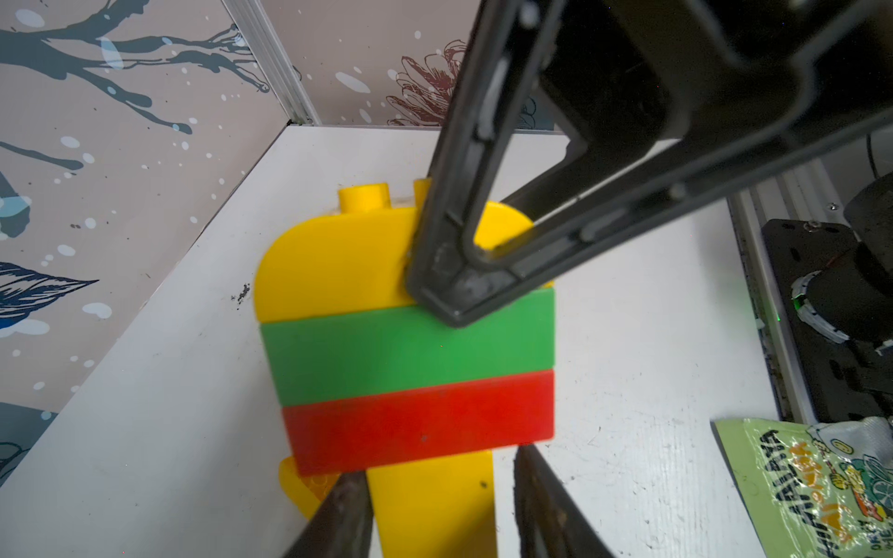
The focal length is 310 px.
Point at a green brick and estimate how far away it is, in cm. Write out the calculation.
Pixel: (376, 351)
Edges: (270, 365), (554, 330)
Size in pixels = sqrt((554 - 270)**2 + (365 - 330)**2) = 286 px
True size ~ 6.0 cm
Distance from the camera = focal length * true size / size in pixels = 310 * 6.0 / 286 = 6.5 cm
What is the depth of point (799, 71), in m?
0.044
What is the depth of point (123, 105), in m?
0.407
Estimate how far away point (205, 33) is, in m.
0.484
